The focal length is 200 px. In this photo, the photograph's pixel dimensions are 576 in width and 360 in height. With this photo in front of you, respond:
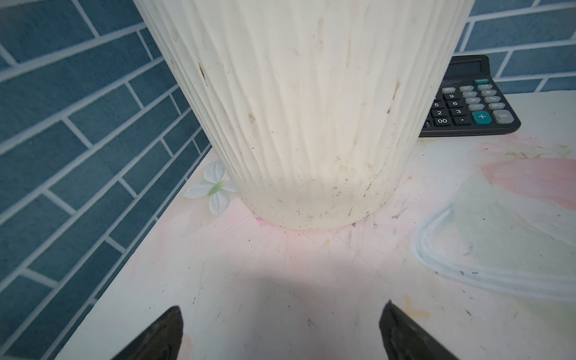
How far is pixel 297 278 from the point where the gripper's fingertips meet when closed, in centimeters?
9.8

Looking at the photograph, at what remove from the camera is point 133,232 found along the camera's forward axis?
1.001 feet

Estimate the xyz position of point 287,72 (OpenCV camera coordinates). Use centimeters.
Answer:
(0.4, -6.0, 10.5)

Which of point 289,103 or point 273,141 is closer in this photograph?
point 289,103

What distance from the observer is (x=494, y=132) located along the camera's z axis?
255 mm

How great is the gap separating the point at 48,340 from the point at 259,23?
35.5 centimetres

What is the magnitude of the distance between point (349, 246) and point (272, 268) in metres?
0.08

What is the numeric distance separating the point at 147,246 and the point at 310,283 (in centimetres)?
20.3

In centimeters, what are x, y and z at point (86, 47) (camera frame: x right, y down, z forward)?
(-22.5, -16.3, 23.6)

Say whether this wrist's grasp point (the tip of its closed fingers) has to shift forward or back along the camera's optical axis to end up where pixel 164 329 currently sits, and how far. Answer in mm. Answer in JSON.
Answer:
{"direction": "back", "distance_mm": 17}

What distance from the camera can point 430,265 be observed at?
0.17 metres

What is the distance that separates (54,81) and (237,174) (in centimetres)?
21.8

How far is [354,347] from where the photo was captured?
0.15 meters

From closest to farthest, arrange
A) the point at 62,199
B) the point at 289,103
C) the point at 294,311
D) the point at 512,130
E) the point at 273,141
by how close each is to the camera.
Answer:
the point at 289,103 → the point at 273,141 → the point at 294,311 → the point at 62,199 → the point at 512,130

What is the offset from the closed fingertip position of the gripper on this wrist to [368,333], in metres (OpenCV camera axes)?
(0.068, 0.045, 0.058)

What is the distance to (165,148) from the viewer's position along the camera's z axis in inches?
13.69

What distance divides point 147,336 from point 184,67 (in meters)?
0.13

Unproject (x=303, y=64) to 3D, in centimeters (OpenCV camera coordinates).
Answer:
(1.1, -6.2, 10.1)

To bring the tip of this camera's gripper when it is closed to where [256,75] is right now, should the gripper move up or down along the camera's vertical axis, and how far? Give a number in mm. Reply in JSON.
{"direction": "up", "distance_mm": 112}

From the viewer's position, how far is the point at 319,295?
17.6cm

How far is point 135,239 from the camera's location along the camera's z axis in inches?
12.14

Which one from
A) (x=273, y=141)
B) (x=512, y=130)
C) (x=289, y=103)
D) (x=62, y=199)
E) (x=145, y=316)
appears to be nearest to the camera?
(x=289, y=103)

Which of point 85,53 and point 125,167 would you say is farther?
point 125,167

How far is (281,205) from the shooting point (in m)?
0.19

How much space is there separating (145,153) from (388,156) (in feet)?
1.10

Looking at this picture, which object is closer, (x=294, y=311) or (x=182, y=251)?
(x=294, y=311)

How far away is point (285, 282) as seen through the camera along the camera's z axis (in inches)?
7.43
